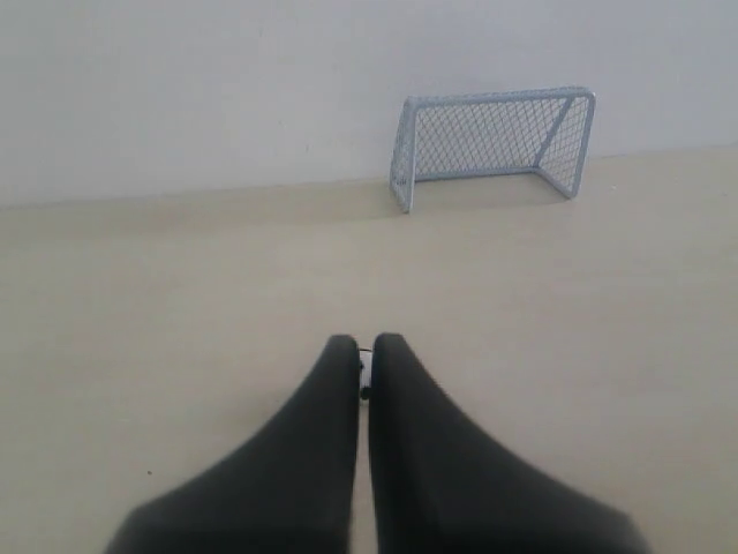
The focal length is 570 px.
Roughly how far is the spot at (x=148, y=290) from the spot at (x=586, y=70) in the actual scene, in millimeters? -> About 554mm apart.
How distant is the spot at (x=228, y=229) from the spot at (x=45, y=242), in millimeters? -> I'd say 177mm.
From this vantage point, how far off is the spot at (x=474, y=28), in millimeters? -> That's 635mm.
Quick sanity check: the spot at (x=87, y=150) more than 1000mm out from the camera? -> no
